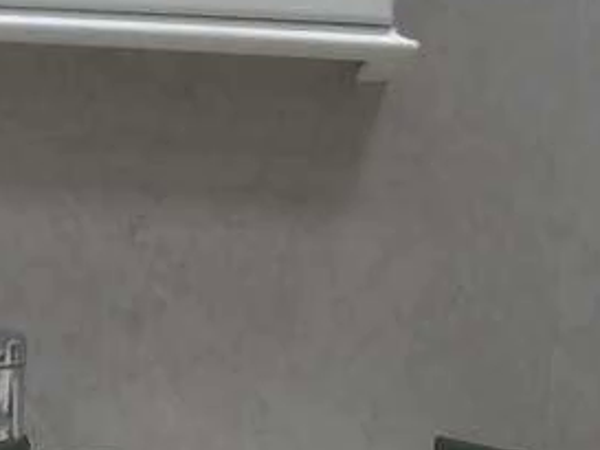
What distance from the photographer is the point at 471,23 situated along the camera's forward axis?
2.669 feet

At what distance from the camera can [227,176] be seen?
31.27 inches

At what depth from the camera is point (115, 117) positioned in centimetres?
78.6

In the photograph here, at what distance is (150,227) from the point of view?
2.586 ft

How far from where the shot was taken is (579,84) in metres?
0.821

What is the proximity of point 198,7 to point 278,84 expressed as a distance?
5.49 inches

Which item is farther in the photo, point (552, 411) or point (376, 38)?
point (552, 411)

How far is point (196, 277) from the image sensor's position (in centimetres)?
79.1

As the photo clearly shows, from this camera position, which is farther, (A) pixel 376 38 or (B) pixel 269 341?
(B) pixel 269 341

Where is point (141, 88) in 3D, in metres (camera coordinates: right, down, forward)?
(-0.147, -0.126, 0.788)

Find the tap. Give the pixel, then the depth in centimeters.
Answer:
(1, 369), 68.4 centimeters

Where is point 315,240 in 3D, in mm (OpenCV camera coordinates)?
(12, 15, 801)

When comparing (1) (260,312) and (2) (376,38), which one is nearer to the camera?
(2) (376,38)

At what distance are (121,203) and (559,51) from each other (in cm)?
42.2

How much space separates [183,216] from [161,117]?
3.69 inches

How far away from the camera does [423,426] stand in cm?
80.6

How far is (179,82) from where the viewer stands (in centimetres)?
79.1

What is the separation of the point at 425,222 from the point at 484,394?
0.167 meters
